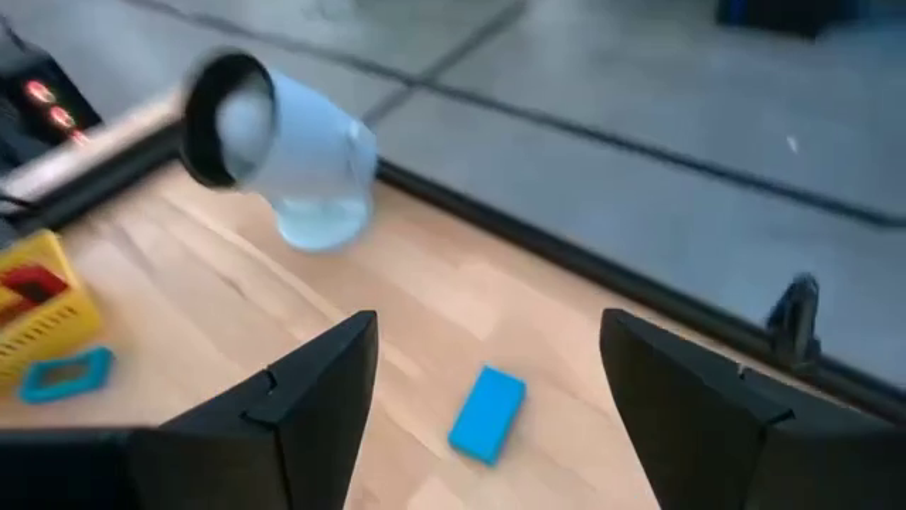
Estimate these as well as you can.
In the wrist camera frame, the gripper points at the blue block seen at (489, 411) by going down.
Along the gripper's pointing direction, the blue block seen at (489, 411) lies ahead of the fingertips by 171 millimeters.
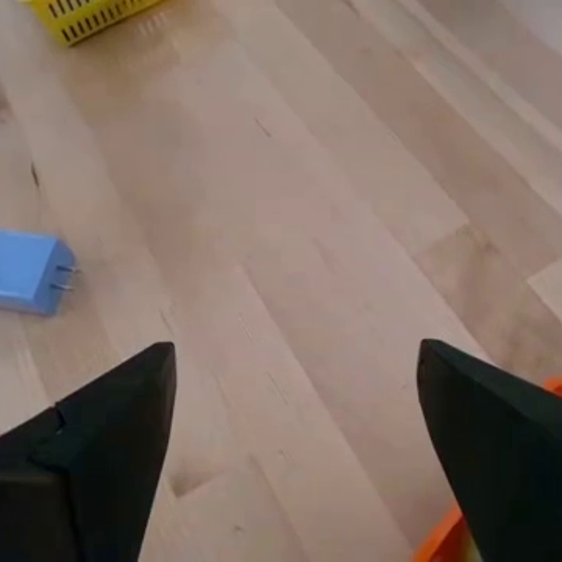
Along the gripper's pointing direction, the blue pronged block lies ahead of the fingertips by 200 millimeters.
